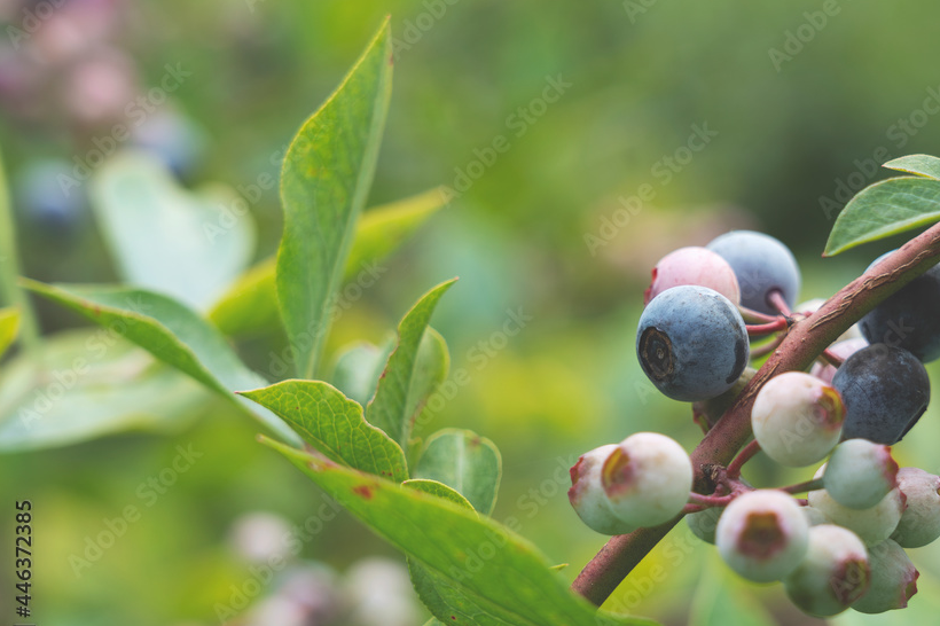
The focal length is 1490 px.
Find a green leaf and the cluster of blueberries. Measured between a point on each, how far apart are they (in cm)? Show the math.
Green leaf: pixel (502, 587), depth ~ 16.3 cm
Cluster of blueberries: pixel (785, 427), depth ~ 16.7 cm
Offset across the image ~ 3.6 cm
Depth offset = 16.7 - 16.3 = 0.4 cm
Straight-line distance = sqrt(offset across the image**2 + depth offset**2) = sqrt(3.6**2 + 0.4**2) = 3.6 cm
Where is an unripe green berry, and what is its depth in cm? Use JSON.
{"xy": [862, 518], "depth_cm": 17.5}
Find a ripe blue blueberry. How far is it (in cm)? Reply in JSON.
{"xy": [691, 343], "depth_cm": 17.7}
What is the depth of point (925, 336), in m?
0.19
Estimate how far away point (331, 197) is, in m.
0.21
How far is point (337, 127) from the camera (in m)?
0.20
